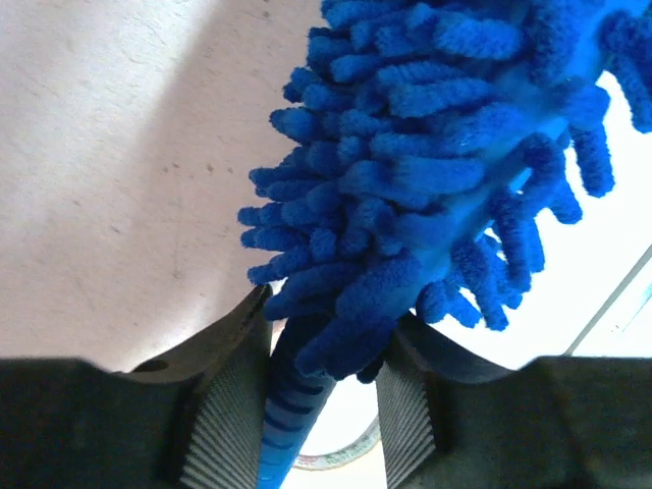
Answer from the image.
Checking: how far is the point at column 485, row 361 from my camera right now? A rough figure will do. 8 centimetres
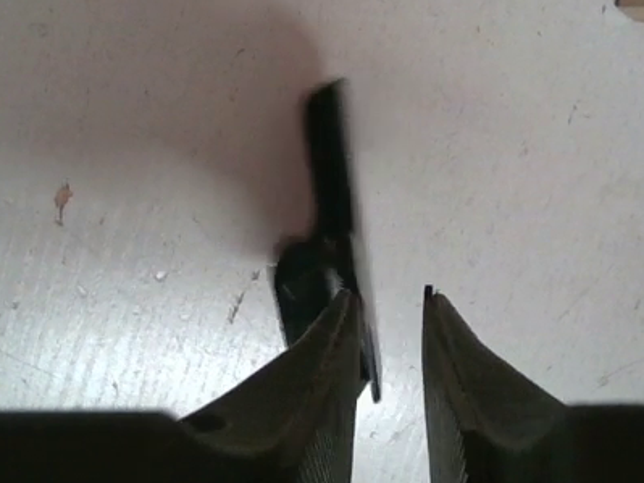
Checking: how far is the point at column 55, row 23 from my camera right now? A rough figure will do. 16 centimetres
